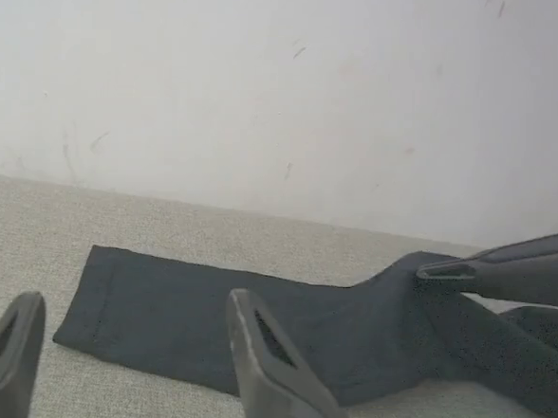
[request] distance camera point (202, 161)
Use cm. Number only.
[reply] 55.8
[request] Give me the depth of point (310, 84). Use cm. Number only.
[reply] 53.3
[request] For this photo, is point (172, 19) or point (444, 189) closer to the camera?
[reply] point (172, 19)
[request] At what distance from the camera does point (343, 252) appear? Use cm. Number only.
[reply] 40.5
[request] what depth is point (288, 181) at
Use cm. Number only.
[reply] 58.9
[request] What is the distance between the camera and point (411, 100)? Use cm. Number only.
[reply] 56.1
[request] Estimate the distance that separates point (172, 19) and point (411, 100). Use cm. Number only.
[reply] 26.9
